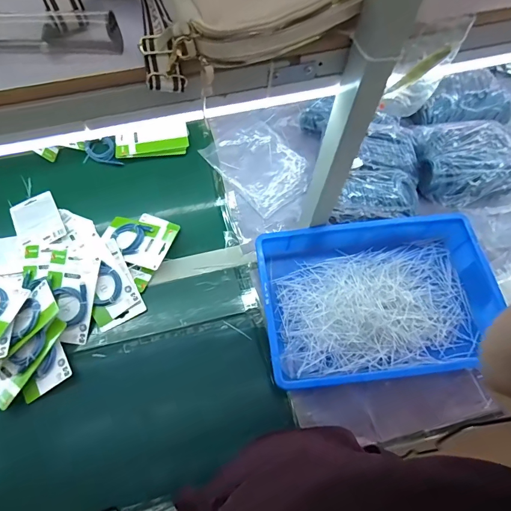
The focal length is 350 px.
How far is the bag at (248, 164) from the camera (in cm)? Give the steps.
Opposite edges: (230, 133), (295, 199)
Real size ~ 23.4 cm
Size in the image = sqrt((295 - 230)**2 + (199 - 133)**2) = 93 px
Depth = focal length * real size / size in the image = 350 * 23.4 / 93 = 88.1 cm
